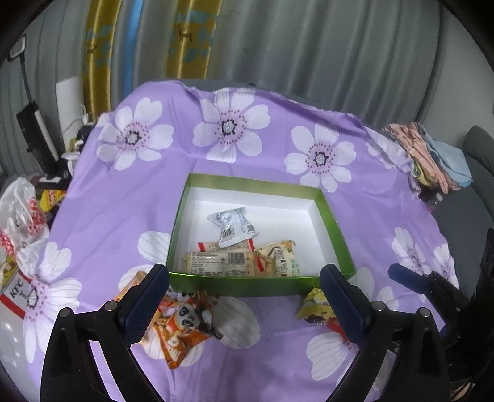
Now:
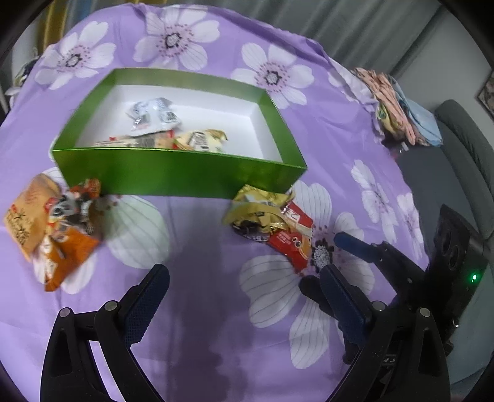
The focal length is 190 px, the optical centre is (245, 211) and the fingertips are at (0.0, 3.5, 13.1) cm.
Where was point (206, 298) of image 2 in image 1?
[284, 365]
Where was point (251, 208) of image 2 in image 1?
[318, 309]
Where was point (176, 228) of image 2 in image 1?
[263, 319]
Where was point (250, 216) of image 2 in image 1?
[316, 313]
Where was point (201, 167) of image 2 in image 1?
[282, 284]
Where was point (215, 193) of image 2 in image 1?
[291, 293]
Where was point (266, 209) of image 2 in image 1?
[328, 309]
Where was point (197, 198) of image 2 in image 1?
[276, 296]
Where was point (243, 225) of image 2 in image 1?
[311, 317]
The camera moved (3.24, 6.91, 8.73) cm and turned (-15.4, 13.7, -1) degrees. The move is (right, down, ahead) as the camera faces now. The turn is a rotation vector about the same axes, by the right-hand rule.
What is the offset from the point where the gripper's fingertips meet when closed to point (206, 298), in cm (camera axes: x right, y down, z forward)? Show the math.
Match in image 1: (284, 365)
Lens distortion: too large to triangulate
Estimated depth ~ 15.8 cm
Right of the camera ~ -3.6 cm
Down from the camera ~ 7.9 cm
Offset = (right, down, depth) - fingertips = (-3.6, 7.9, 15.8) - (0.0, 3.5, 13.1) = (-3.6, 4.4, 2.7) cm
Would the fingertips close on that exact spot? no
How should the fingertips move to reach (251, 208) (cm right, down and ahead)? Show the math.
Match in image 1: (318, 309)
Lens distortion: too large to triangulate
Estimated depth ~ 17.6 cm
Right of the camera = (x - centre x) * depth / focal length = (251 - 245) * 17.6 / 190 = 0.6 cm
Down from the camera = (y - centre y) * depth / focal length = (208 - 211) * 17.6 / 190 = -0.3 cm
Offset = (right, down, depth) - fingertips = (0.6, -0.3, 17.6) - (0.0, 3.5, 13.1) = (0.6, -3.8, 4.5) cm
Would the fingertips close on that exact spot? no
